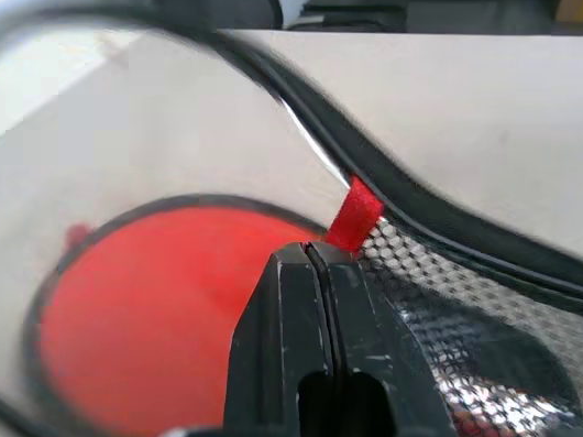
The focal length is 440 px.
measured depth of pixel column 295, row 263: 7.7 centimeters
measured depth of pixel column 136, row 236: 24.7 centimeters
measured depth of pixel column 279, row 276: 7.4 centimeters
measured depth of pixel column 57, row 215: 31.0 centimeters
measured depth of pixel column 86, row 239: 24.5 centimeters
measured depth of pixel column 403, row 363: 6.3 centimeters
